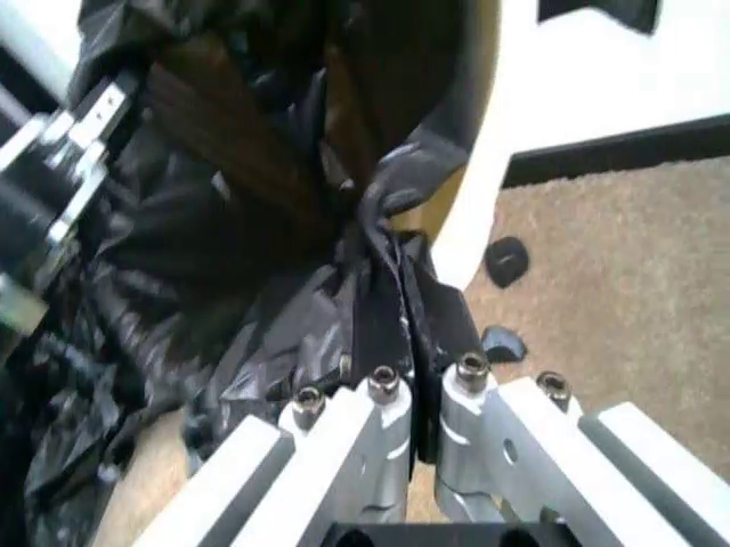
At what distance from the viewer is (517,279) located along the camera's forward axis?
56.8 cm

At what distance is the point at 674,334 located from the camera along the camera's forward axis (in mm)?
451

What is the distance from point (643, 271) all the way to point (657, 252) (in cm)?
2.8

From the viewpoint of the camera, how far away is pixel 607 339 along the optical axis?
0.48 meters

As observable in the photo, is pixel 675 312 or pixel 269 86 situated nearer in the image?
pixel 269 86

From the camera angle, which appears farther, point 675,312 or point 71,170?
point 675,312

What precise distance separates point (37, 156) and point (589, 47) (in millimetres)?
555

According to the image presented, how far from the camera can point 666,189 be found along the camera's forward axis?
1.724 ft

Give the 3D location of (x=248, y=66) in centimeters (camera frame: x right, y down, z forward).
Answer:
(-8.2, -11.4, 26.8)

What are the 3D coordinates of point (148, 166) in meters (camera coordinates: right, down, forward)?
(-0.136, -0.053, 0.237)

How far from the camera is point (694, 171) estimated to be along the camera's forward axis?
0.52 m

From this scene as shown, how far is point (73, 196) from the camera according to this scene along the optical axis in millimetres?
193

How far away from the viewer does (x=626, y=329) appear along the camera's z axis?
1.568 feet

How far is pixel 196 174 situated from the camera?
26.5 centimetres

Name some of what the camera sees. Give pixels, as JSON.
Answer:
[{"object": "bag", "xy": [228, 262]}]

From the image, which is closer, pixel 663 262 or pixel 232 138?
pixel 232 138

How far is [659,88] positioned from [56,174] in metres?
0.63

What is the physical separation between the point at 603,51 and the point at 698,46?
0.313ft
